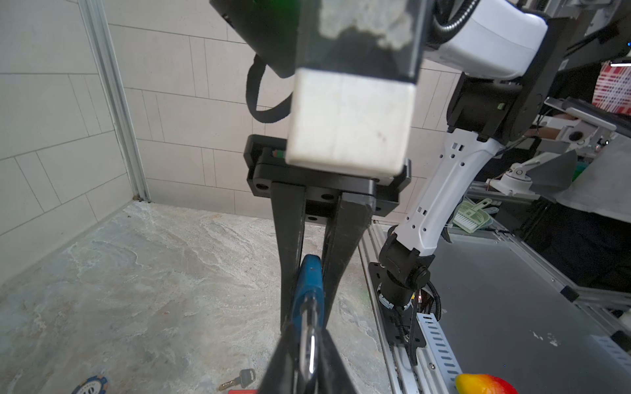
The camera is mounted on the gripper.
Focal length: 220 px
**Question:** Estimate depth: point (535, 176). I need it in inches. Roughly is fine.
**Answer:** It's 41 inches away.

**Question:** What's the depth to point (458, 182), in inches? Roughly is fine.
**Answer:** Close to 13 inches.

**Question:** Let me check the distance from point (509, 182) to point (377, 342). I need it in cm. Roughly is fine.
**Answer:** ~112 centimetres

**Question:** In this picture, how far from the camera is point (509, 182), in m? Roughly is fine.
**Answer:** About 1.06 metres.

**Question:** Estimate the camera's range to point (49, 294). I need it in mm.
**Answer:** About 417 millimetres from the camera.

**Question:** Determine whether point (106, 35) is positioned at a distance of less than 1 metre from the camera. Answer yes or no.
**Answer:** yes

